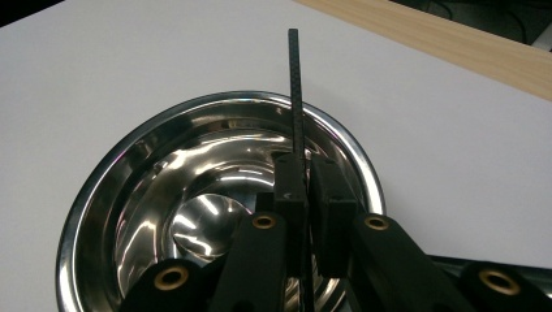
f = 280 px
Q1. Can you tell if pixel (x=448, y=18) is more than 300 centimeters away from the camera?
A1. No

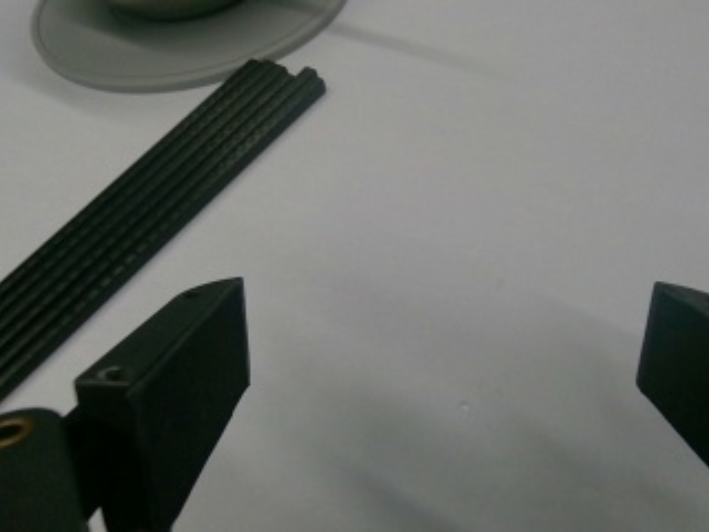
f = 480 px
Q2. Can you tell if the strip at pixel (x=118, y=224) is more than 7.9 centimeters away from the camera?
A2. Yes

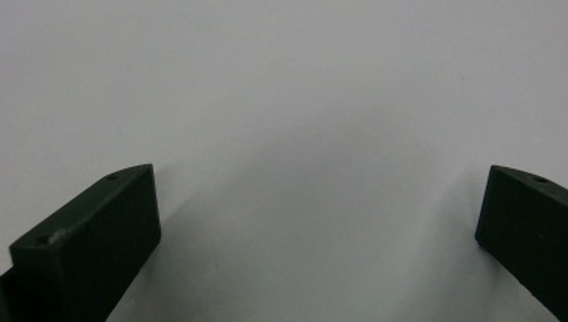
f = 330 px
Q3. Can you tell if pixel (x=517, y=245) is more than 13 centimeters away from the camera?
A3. No

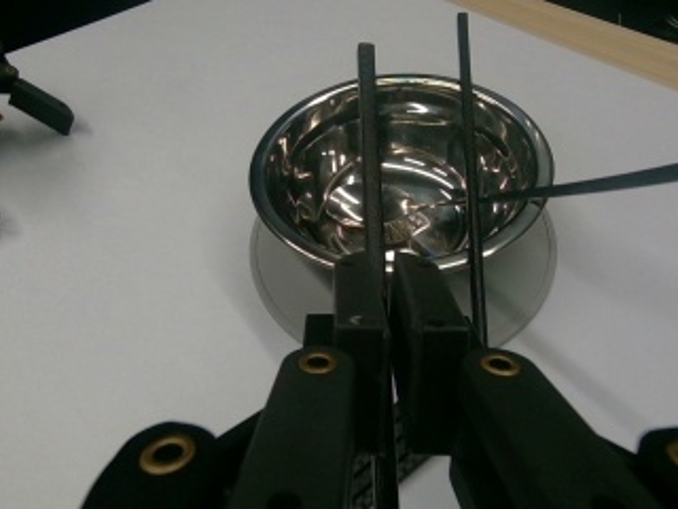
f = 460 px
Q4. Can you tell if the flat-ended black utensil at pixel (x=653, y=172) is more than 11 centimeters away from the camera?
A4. Yes

